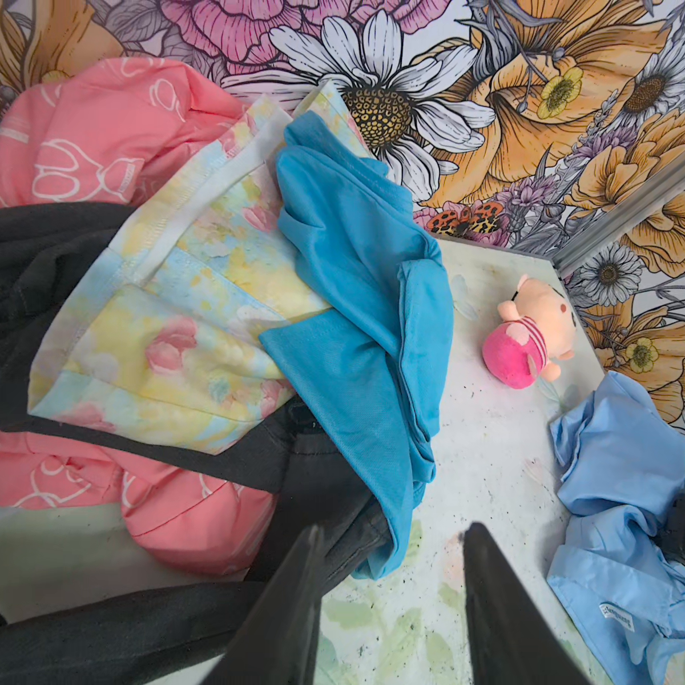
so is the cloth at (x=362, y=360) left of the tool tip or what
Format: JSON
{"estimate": true}

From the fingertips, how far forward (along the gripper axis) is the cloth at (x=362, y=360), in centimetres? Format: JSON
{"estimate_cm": 21.2}

